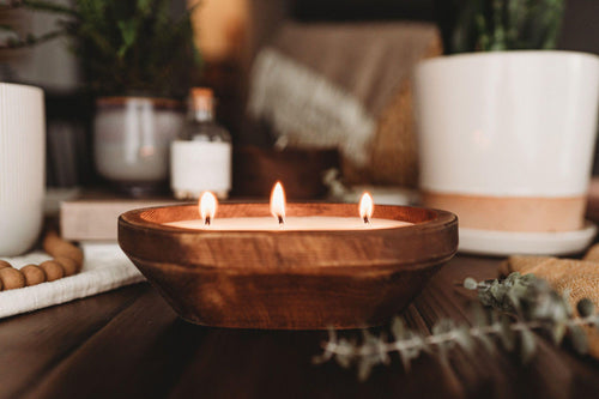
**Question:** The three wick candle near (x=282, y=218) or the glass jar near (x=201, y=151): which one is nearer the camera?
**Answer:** three wick candle

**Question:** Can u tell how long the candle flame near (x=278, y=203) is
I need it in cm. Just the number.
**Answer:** 3.2

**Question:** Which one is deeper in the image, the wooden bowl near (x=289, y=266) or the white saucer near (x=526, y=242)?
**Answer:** white saucer

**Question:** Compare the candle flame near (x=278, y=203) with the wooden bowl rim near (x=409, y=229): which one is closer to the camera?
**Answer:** wooden bowl rim

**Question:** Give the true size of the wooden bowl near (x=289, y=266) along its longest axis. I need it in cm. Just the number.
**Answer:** 20.8

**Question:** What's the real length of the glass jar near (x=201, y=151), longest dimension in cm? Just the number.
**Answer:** 12.1

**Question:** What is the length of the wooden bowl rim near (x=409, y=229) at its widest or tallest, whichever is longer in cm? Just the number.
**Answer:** 23.8

